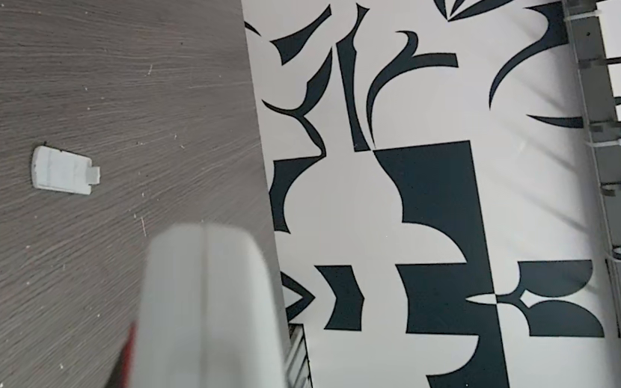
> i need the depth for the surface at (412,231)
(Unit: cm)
Around 84 cm
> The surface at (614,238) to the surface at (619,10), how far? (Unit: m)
Around 0.28 m
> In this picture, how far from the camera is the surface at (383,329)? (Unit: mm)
Around 879 mm
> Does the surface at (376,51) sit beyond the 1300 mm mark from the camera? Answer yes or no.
No
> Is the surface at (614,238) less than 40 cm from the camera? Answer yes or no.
No
